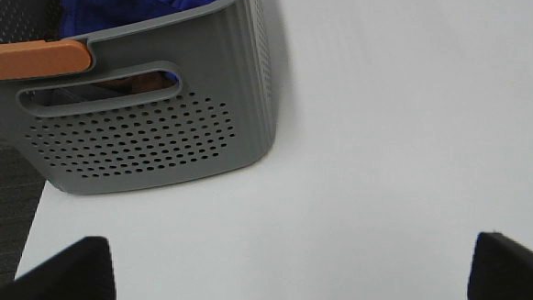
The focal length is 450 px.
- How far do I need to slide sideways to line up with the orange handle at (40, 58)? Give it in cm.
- 16.3 centimetres left
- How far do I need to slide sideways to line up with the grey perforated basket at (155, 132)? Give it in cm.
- 11.2 centimetres left
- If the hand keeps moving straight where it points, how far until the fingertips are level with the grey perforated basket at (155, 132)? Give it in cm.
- 26.6 centimetres
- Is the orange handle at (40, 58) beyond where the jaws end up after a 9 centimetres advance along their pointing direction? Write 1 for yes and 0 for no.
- 1
